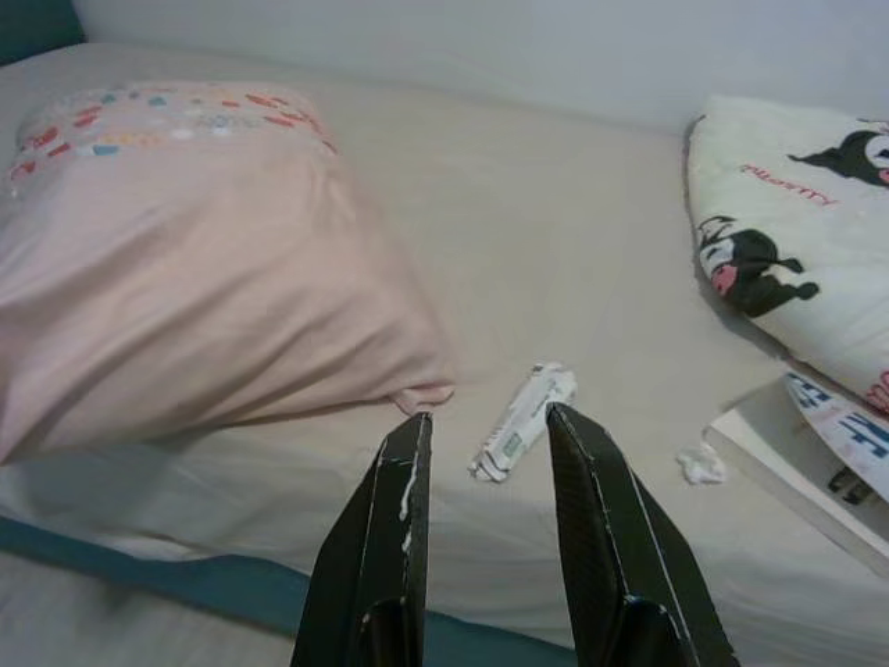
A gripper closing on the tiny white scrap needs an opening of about 1.3 in.
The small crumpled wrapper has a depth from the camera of 18.8 in.
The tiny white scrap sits 17.9 in from the camera.
